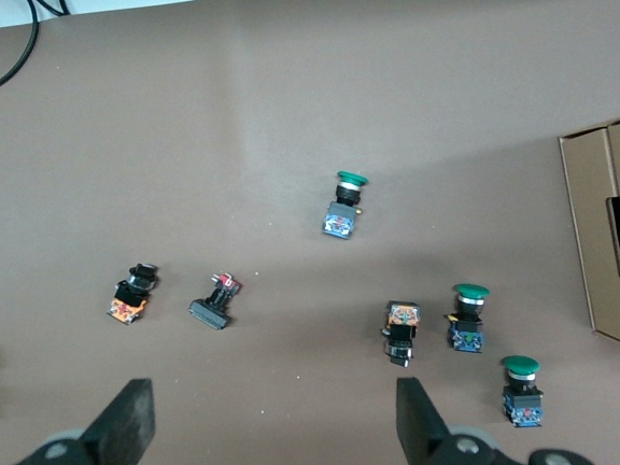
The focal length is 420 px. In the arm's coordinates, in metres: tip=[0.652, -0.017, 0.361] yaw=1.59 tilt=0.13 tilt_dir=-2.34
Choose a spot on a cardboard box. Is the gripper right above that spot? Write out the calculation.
Cardboard box: pixel (603, 156)
Where the gripper would land: (316, 279)
Offset right in the picture ≈ 0.302 m
Offset up in the picture ≈ 0.135 m
Picture right, in the arm's axes = (cos(yaw), sin(yaw)) = (cos(1.59), sin(1.59)) = (-0.019, 1.000)
Picture up, in the arm's axes = (-sin(yaw), cos(yaw)) = (-1.000, -0.019)
Move = offset right × picture right + offset up × picture up = 0.302 × (-0.019, 1.000) + 0.135 × (-1.000, -0.019) = (-0.141, 0.299) m
Goal = tip + move = (0.652, -0.017) + (-0.141, 0.299) = (0.511, 0.282) m
Distance to move = √((-0.141)² + 0.299²) = 0.331 m
Lined up (within 0.02 m)? 0.331 ≥ 0.02, so no
